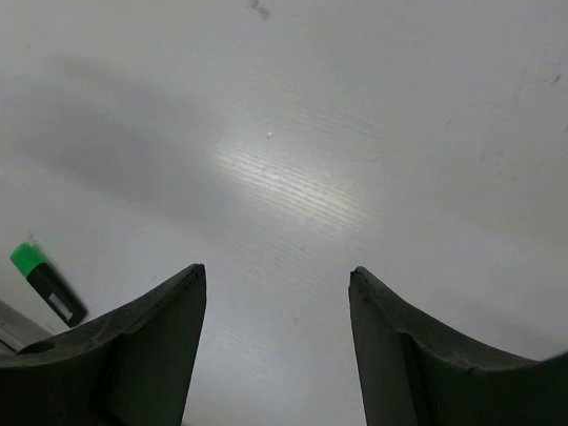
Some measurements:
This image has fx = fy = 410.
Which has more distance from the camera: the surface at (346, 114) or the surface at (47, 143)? the surface at (47, 143)
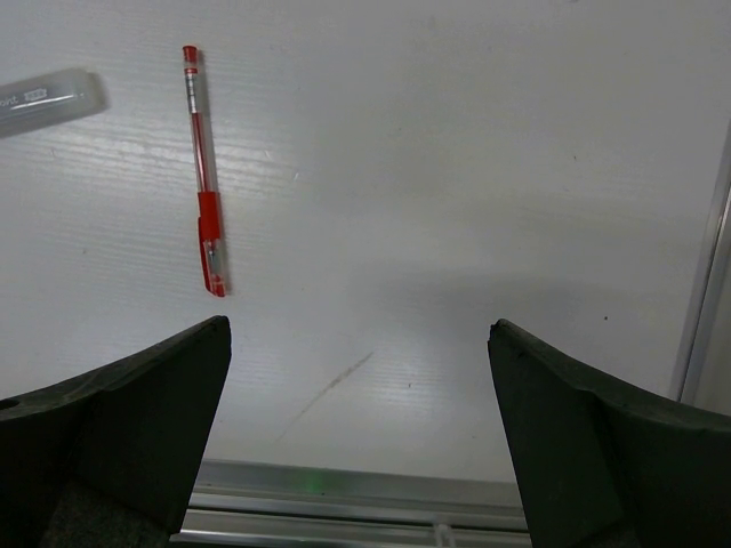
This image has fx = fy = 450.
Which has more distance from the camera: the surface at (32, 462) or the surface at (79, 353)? the surface at (79, 353)
